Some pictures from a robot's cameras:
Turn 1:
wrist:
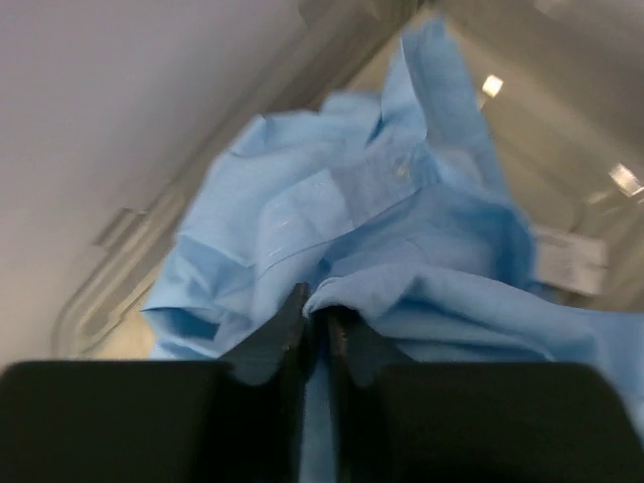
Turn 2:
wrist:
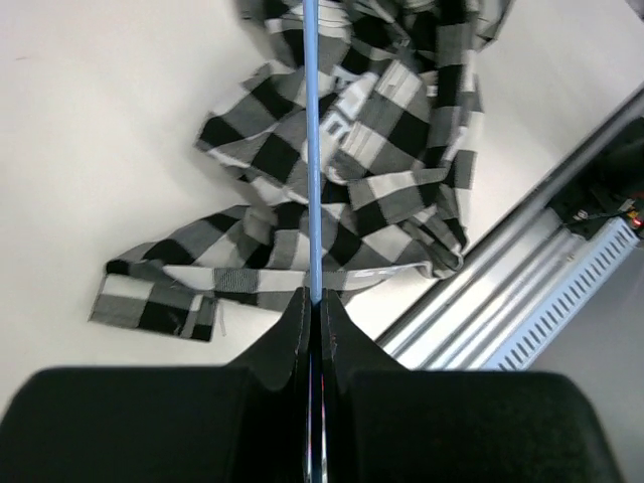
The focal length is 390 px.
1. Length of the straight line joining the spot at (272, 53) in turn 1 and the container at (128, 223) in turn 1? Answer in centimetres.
16.4
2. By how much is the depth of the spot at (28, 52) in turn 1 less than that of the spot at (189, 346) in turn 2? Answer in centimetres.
19.4
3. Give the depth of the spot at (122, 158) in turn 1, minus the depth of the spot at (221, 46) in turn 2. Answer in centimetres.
-16.0
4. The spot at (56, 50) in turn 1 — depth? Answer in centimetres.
17.8
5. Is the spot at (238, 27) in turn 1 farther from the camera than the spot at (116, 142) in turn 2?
no
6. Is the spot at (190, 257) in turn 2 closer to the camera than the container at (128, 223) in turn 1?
no
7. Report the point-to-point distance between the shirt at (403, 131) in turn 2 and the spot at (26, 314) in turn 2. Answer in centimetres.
38.8
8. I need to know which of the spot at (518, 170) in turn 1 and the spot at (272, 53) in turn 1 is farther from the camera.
spot at (518, 170) in turn 1
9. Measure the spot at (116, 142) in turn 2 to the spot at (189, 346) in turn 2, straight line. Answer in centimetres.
20.9
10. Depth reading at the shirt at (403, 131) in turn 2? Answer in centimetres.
39.8
